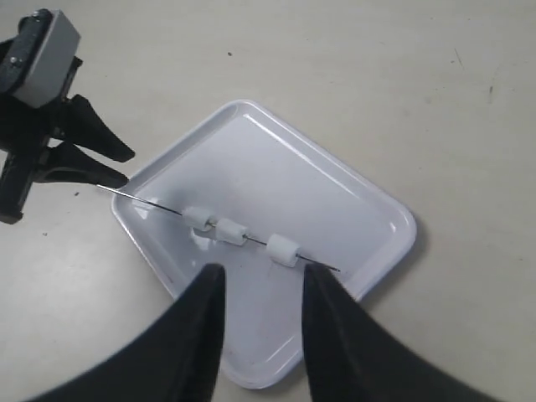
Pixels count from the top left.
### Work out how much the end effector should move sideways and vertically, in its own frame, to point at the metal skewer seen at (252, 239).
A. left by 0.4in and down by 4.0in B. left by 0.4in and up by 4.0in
A

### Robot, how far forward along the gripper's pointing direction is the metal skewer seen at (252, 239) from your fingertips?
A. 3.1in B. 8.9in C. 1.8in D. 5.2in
B

